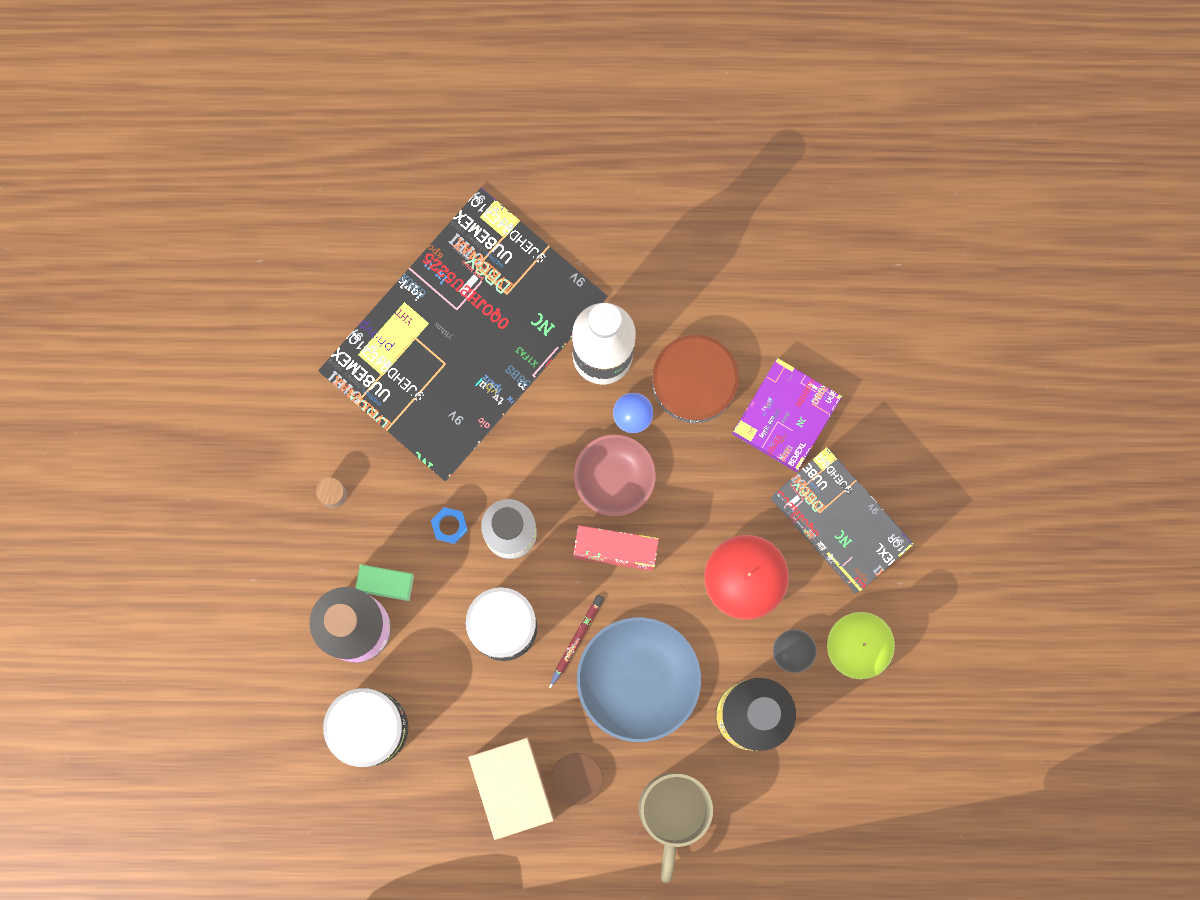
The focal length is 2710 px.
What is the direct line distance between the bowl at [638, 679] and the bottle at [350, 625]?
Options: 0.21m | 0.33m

0.33m

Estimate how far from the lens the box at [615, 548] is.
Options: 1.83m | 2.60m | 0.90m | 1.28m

2.60m

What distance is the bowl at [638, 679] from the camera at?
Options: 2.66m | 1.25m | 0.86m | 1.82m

2.66m

